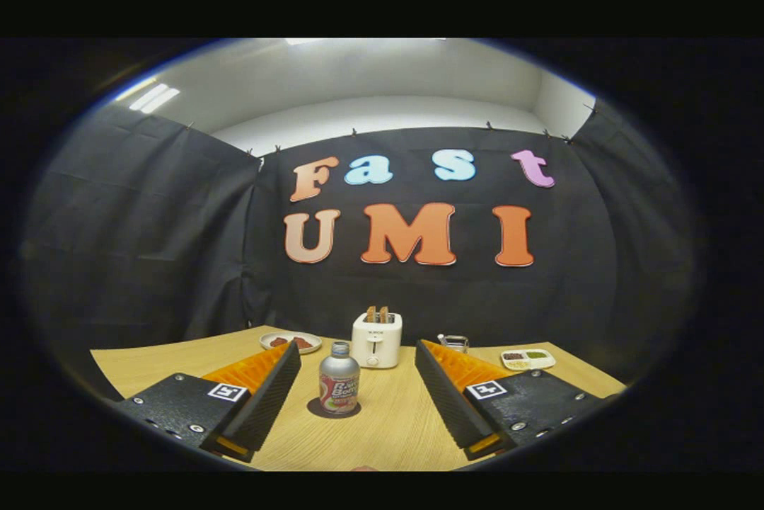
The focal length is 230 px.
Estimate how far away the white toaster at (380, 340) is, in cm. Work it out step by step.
Physical span ≈ 12.9 cm
Endpoints: (351, 338), (400, 342)
Span in pixels = √((400 - 351)² + (342 - 338)²) = 49 px
Depth = focal length · physical span / span in pixels = 230 · 12.9 / 49 = 60.6 cm
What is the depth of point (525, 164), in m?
0.702
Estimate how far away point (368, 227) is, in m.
0.948
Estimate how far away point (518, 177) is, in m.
0.715
